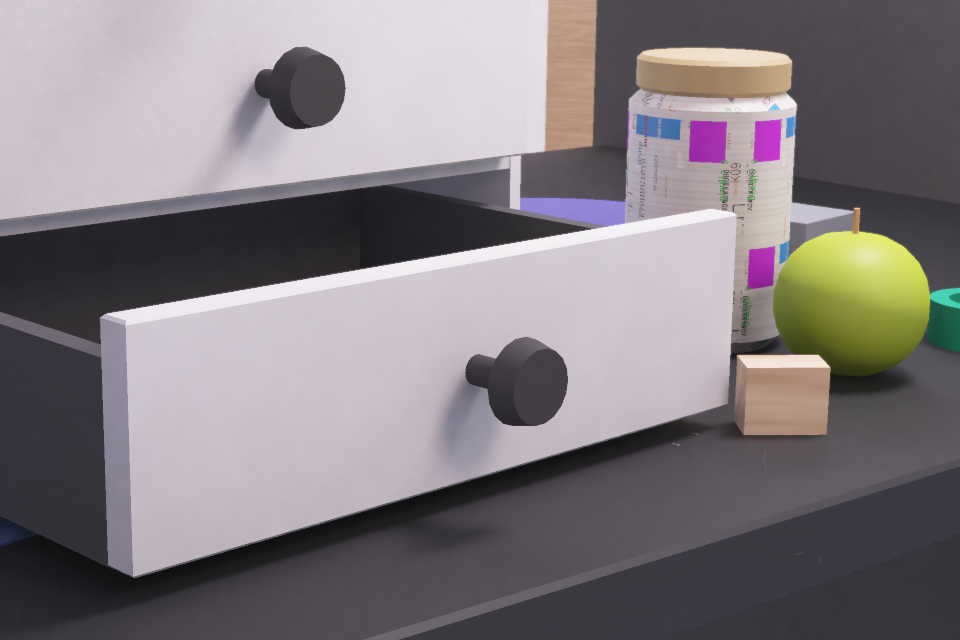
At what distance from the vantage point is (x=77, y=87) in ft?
1.918

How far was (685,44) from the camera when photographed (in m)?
1.336

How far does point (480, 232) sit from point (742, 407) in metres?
0.136

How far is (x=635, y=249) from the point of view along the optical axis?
2.056 feet

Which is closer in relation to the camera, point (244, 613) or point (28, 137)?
point (244, 613)

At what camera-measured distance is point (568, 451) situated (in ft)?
2.039

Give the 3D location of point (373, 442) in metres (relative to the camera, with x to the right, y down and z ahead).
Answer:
(-0.032, 0.037, 0.556)

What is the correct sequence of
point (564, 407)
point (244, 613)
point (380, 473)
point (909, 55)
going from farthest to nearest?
point (909, 55)
point (564, 407)
point (380, 473)
point (244, 613)

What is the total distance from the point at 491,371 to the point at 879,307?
22.4cm

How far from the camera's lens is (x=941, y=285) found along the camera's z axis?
3.050 feet

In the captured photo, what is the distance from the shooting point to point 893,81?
120.0 cm

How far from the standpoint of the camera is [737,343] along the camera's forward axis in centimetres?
77.7

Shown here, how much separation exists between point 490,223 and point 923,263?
336 mm

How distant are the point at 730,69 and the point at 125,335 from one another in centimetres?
34.5

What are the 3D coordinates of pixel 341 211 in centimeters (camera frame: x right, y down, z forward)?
(-5.9, -4.6, 78.8)

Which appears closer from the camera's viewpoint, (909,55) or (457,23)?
(457,23)

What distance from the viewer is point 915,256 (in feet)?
3.288

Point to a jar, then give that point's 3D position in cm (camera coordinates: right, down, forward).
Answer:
[719, 160], at (9.8, -6.5, 75.8)
